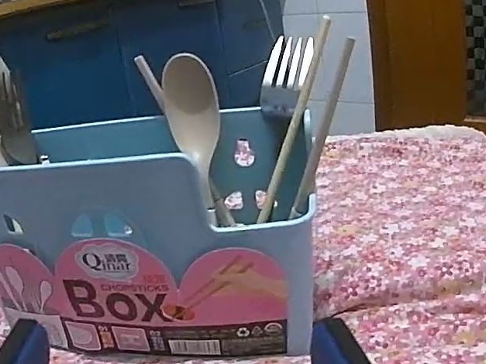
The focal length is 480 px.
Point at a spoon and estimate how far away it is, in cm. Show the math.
Position in the image: (191, 101)
Edge pixels: (171, 133), (219, 127)
Span in pixels = √((219 − 171)² + (133 − 127)²) = 48 px
True span ≈ 2.5 cm
Depth = focal length × true span ÷ span in pixels = 480 × 2.5 ÷ 48 = 25.0 cm
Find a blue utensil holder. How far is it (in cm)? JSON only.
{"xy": [108, 181], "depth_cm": 20.5}
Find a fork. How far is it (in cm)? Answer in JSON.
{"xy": [290, 63], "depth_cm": 23.6}
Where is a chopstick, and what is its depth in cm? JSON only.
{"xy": [315, 153], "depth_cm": 21.3}
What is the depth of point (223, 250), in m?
0.21
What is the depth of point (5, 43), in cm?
71.2
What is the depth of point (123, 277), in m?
0.22
